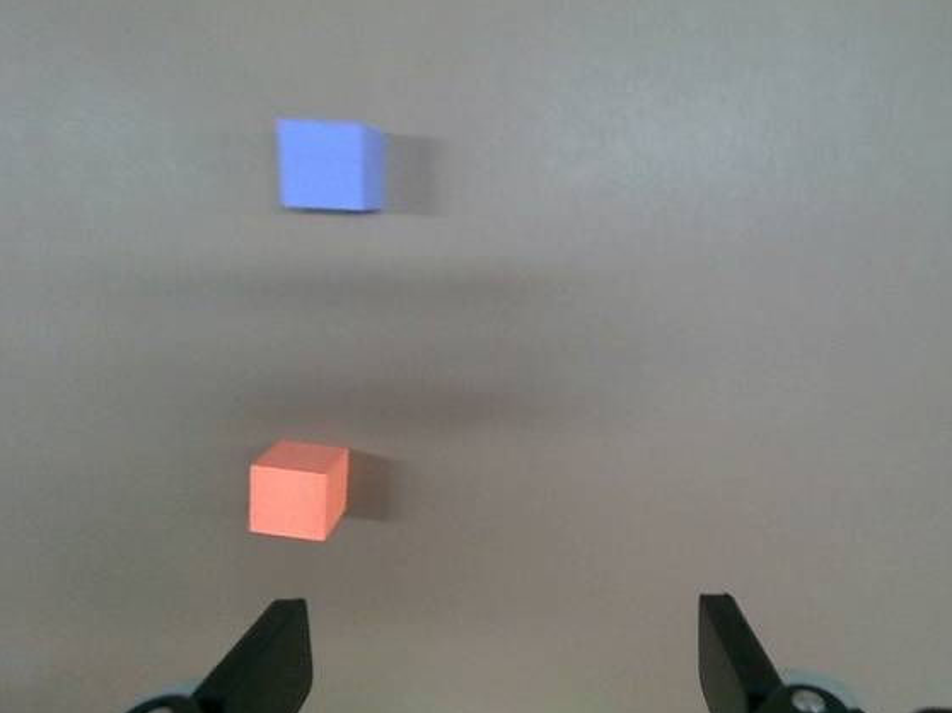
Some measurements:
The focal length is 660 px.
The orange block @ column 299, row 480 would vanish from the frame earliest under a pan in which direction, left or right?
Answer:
right
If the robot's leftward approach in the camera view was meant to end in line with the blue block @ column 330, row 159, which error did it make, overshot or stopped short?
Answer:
stopped short
